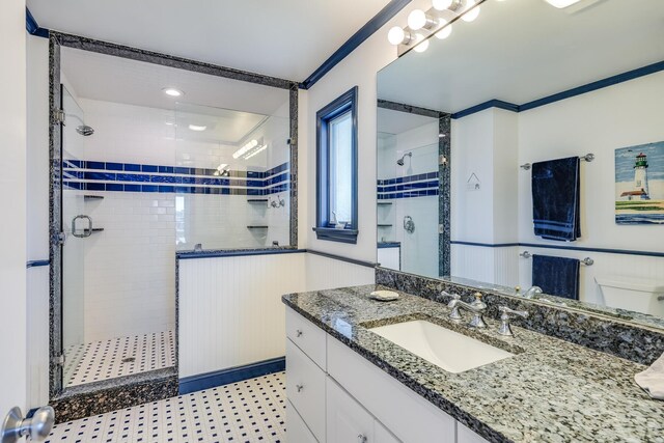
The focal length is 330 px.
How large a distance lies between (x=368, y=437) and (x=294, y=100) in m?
2.53

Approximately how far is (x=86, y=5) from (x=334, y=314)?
2079mm

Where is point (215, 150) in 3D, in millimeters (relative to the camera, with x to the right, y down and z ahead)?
(-998, -603, 2848)

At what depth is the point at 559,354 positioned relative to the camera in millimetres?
938

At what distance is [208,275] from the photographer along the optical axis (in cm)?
244

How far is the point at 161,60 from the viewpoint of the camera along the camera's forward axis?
7.67ft

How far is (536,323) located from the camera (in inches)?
43.9

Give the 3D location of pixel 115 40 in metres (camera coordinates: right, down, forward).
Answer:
(-1.40, -1.17, 2.15)

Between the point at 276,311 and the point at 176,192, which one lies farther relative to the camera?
the point at 176,192

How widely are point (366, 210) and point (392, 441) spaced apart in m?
1.33

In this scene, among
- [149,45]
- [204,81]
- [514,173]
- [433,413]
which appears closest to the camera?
[433,413]

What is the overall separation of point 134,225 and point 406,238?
282 centimetres

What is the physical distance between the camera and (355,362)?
41.8 inches

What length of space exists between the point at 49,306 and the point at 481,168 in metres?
2.55

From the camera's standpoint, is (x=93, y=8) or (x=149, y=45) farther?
(x=149, y=45)

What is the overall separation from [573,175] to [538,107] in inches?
10.7

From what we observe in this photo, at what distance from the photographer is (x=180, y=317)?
2.35m

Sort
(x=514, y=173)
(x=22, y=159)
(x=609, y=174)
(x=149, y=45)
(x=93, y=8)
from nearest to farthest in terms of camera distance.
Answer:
(x=22, y=159)
(x=609, y=174)
(x=514, y=173)
(x=93, y=8)
(x=149, y=45)

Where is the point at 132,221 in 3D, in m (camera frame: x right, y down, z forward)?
(-1.99, 0.00, 3.32)

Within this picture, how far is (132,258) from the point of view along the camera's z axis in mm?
3322

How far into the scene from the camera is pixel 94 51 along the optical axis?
2.19 meters

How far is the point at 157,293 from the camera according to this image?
11.2 ft
